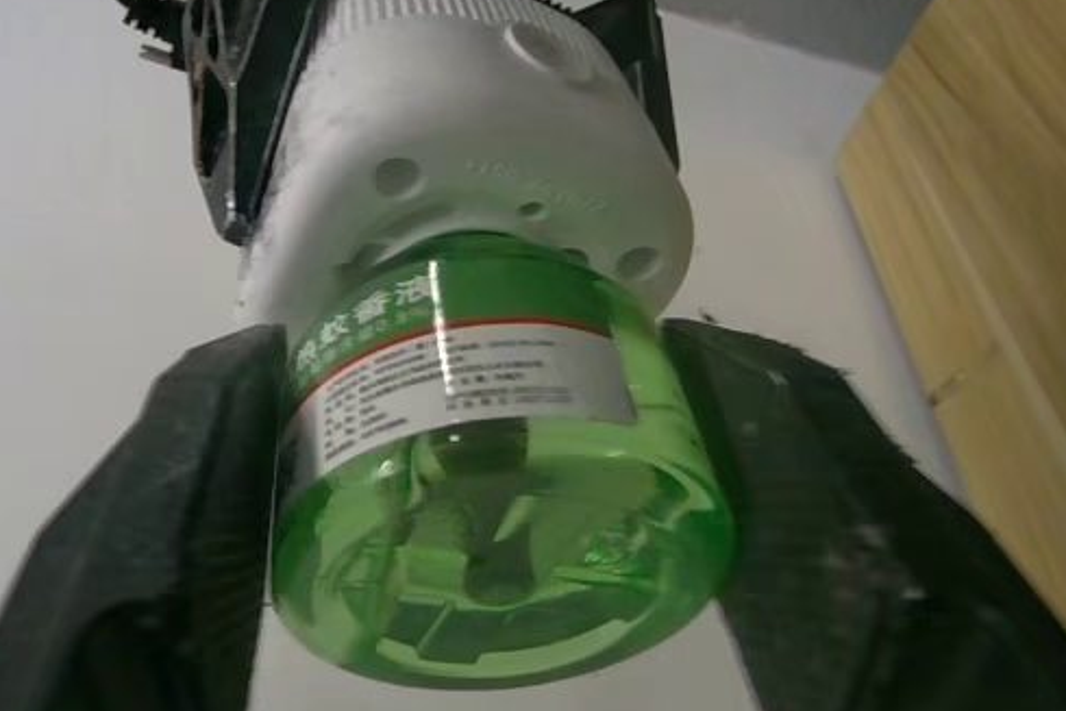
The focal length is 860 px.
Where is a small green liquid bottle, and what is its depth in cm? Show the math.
Position in the image: (505, 518)
Edge pixels: (283, 443), (714, 484)
Size in the image = √((714 − 283)² + (484 − 443)²) = 433 px
True size ≈ 3.8 cm
Distance = focal length × true size ÷ size in the image = 860 × 3.8 ÷ 433 = 7.5 cm
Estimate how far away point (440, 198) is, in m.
0.10
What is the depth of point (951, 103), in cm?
45.3
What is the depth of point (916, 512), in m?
0.06
